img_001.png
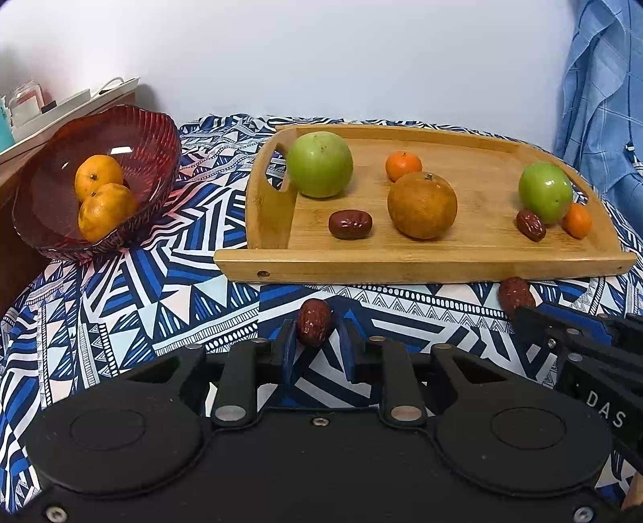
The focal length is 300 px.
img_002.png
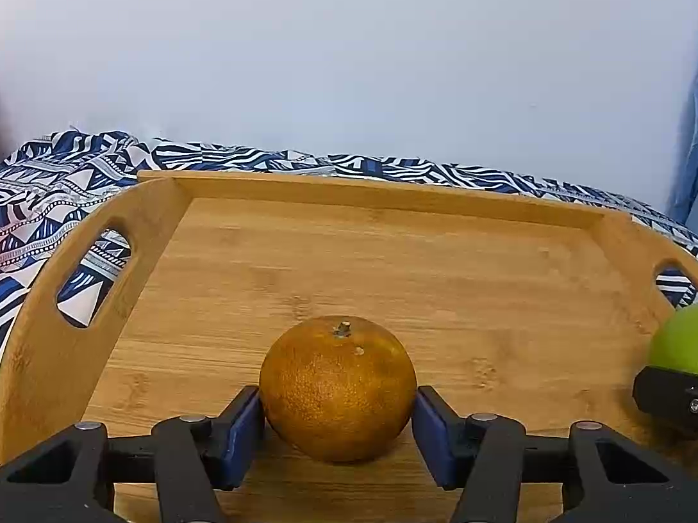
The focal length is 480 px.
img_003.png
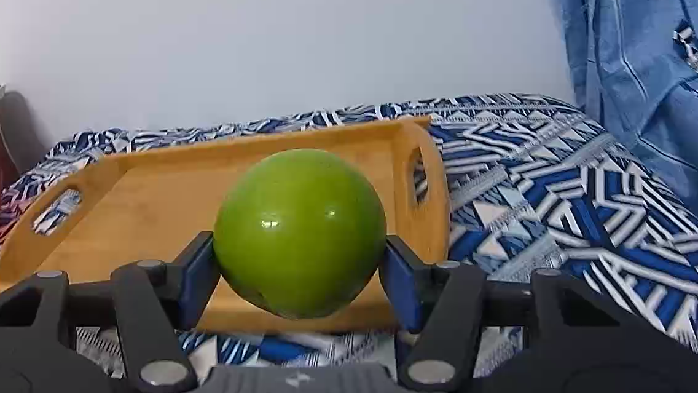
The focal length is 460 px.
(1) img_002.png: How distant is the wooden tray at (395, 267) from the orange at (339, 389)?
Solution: 5.7 inches
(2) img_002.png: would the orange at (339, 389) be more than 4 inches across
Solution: no
